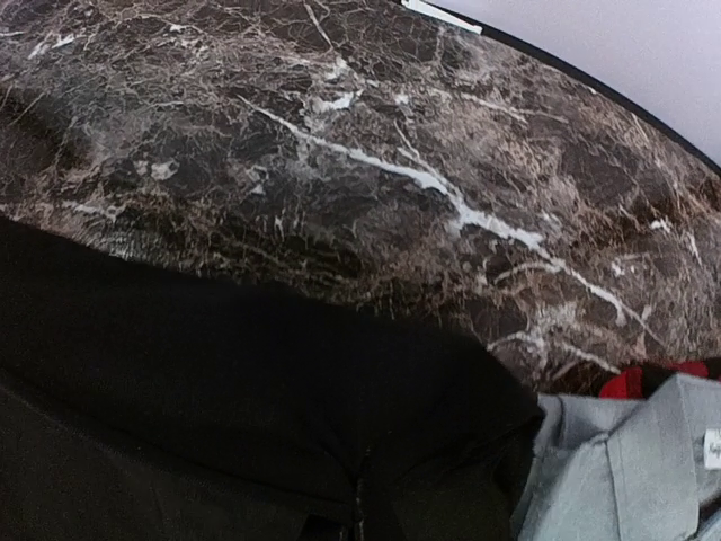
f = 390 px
From where this photo was taken, how far away is the spot at pixel (x=229, y=46)? Tell me briefly.
Answer:
Looks like 208 mm.
The spot at pixel (x=230, y=204) is how far from the spot at pixel (x=438, y=202)? Tell me briefly.
Answer:
My estimate is 112 mm.
please estimate depth for the spot at pixel (x=230, y=204)
Tell me briefly.
Answer:
That's 193 mm.
I want to know how far the spot at pixel (x=186, y=139) is from the spot at pixel (x=542, y=468). Tell me briefly.
Answer:
The distance is about 255 mm.
Is the gap between the camera and the spot at pixel (x=259, y=15) smaller than 90 mm?
Answer:
No
How far back from the lens is the spot at pixel (x=542, y=468)? Tell me briefly.
Answer:
The spot at pixel (x=542, y=468) sits about 155 mm away.
